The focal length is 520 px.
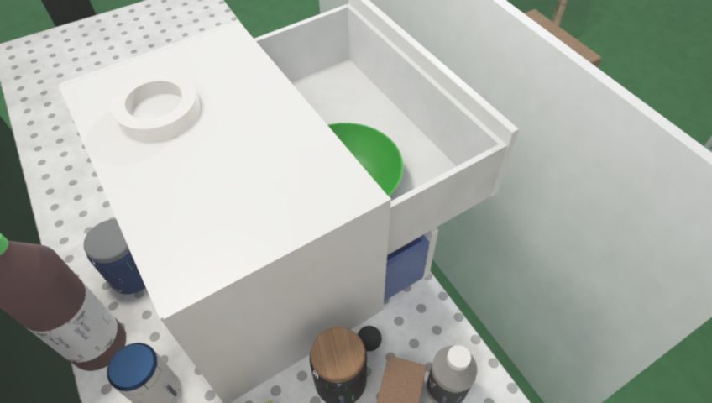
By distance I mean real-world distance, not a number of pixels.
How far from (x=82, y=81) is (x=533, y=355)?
128.6 cm

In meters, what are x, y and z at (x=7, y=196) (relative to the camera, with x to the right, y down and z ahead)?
(-0.805, -0.013, 1.191)

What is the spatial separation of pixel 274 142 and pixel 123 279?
379mm

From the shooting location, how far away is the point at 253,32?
2.60 m

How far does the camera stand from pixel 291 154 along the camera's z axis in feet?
2.18

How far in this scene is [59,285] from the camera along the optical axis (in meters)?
0.65

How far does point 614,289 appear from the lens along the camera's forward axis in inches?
40.73

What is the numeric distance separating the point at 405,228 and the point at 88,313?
460 mm

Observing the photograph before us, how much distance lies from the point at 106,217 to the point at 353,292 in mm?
541

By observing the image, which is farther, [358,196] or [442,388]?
[442,388]

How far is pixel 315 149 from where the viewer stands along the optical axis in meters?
0.67

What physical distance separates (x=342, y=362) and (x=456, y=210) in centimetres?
27.6

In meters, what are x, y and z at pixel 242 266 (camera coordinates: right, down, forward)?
(-0.125, 0.071, 0.566)

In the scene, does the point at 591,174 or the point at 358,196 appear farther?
the point at 591,174

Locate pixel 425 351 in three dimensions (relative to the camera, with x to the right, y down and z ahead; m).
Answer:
(0.110, 0.239, 0.823)

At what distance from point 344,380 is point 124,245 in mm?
405

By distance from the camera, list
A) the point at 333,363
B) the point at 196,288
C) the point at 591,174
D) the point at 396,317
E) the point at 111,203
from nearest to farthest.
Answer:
the point at 196,288, the point at 111,203, the point at 333,363, the point at 396,317, the point at 591,174

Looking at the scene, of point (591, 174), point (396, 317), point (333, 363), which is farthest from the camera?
point (591, 174)

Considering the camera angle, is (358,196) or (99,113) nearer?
(358,196)

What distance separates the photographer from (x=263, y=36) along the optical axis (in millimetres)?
873

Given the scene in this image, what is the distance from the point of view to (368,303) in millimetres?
809

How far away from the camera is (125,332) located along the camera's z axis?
0.84 meters

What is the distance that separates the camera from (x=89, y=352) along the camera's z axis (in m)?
0.76
